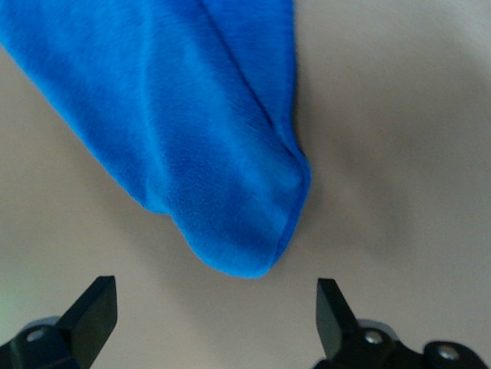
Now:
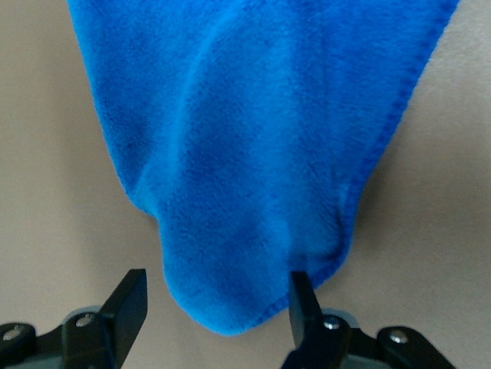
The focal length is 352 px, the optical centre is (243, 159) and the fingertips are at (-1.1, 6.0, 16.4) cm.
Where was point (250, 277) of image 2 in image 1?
[255, 225]
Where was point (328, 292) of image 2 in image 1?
[315, 211]
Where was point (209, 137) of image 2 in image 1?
[175, 137]
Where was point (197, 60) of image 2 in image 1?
[142, 86]
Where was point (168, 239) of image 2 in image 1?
[181, 222]
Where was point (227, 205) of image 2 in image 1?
[212, 179]
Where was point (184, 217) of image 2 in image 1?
[184, 201]
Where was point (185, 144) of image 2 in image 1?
[161, 150]
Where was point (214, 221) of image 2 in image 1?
[208, 195]
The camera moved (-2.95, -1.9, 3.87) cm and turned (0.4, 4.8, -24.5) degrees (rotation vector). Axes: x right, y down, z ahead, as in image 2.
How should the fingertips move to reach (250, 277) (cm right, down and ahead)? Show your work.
Same point in image 1: (255, 225)
Lens distortion: small
With the camera's turn undone = (255, 225) rotated by (-0.4, -4.8, 24.5) degrees = (197, 221)
Shift in y = 221 − 277 = -56 px
Pixels from centre = 221 − 159 = 62 px
Depth = (focal length × move down − pixels from centre × move ahead) ÷ shift = (352 × (-1.9) − 62 × 3.87) ÷ (-56) = (-668.8 − 239.94) ÷ (-56) = -908.74 ÷ (-56) = 16.2 cm
Right of the camera = (x − centre x) × depth ÷ focal length = (250 − 243) × 16.2 ÷ 352 = 0.3 cm
Down from the camera = (y − centre y) × depth ÷ focal length = (277 − 159) × 16.2 ÷ 352 = 5.4 cm
Offset = (right, down, depth) − fingertips = (0.3, 5.4, 16.2) − (-1.1, 6.0, 16.4) = (1.4, -0.6, -0.2) cm
Is that point where the fingertips would close? yes
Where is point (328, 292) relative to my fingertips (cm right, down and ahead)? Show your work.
Same point in image 1: (315, 211)
Lens distortion: small
With the camera's turn undone = (315, 211) rotated by (-0.4, -4.8, 24.5) degrees = (258, 232)
Shift in x = 258 − 328 = -70 px
Pixels from centre = 258 − 243 = 15 px
Depth = (focal length × move right − pixels from centre × move ahead) ÷ shift = (352 × (-2.95) − 15 × 3.87) ÷ (-70) = (-1038.4 − 58.05) ÷ (-70) = -1096.45 ÷ (-70) = 15.7 cm
Right of the camera = (x − centre x) × depth ÷ focal length = (328 − 243) × 15.7 ÷ 352 = 3.8 cm
Down from the camera = (y − centre y) × depth ÷ focal length = (292 − 159) × 15.7 ÷ 352 = 5.9 cm
Offset = (right, down, depth) − fingertips = (3.8, 5.9, 15.7) − (-1.1, 6.0, 16.4) = (4.9, -0.1, -0.7) cm
Is that point where the fingertips would close? maybe
